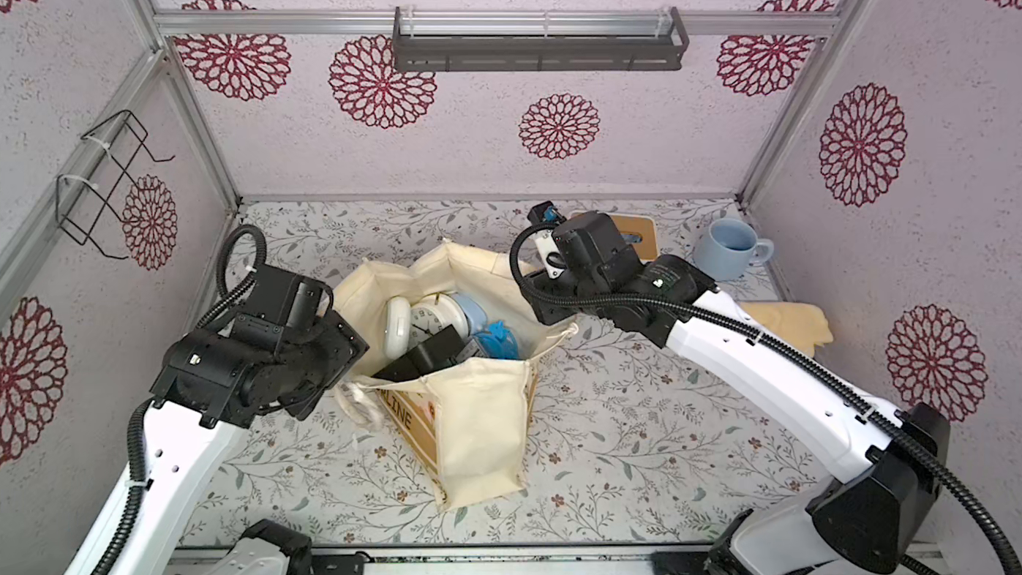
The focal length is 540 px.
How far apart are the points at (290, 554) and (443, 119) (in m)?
0.807
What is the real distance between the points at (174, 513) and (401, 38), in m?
0.777
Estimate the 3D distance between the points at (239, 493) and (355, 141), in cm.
69.1
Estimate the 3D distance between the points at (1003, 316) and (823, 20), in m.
0.554
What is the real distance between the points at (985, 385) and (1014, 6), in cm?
48.2
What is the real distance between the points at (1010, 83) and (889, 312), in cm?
36.1
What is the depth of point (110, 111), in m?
0.841
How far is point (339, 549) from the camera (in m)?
0.805
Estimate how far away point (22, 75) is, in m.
0.683
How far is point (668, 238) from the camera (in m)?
1.162
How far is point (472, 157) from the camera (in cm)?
120.3
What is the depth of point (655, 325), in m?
0.531
